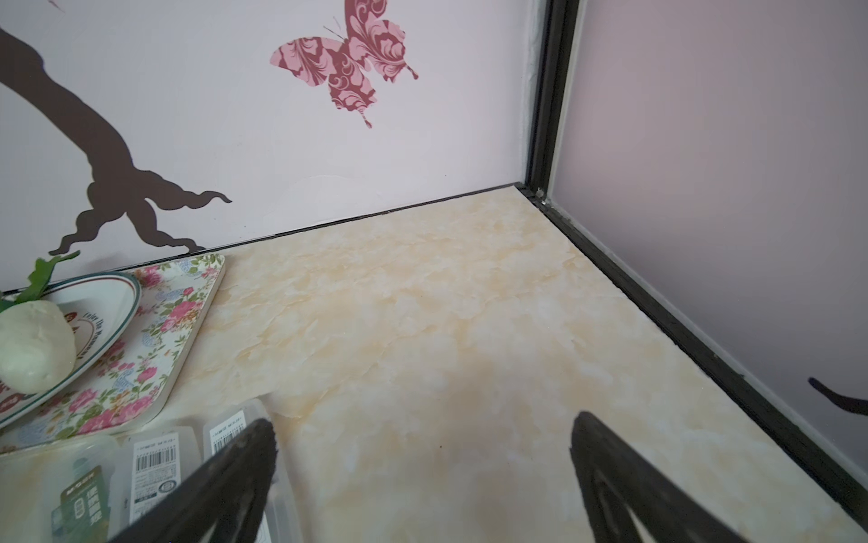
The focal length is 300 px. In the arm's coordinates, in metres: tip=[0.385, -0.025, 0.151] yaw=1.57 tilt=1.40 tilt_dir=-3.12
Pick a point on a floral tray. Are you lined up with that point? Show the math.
Floral tray: pixel (119, 394)
Spot straight below the gripper: below the picture
Error right in the picture: about -0.292 m
Error up in the picture: about 0.103 m
Picture right, in the arm's axes = (cos(yaw), sin(yaw)) = (cos(1.57), sin(1.57)) = (0.001, 1.000)
Picture up, in the arm's axes = (-sin(yaw), cos(yaw)) = (-1.000, 0.001)
Move = error right * picture right + error up * picture up = -0.292 * (0.001, 1.000) + 0.103 * (-1.000, 0.001) = (-0.103, -0.292) m
New position = tip + move = (0.385, -0.025) + (-0.103, -0.292) = (0.282, -0.317) m
Length of the move = sqrt((-0.103)^2 + (-0.292)^2) = 0.310 m
Lined up (within 0.02 m)? 0.310 >= 0.02, so no
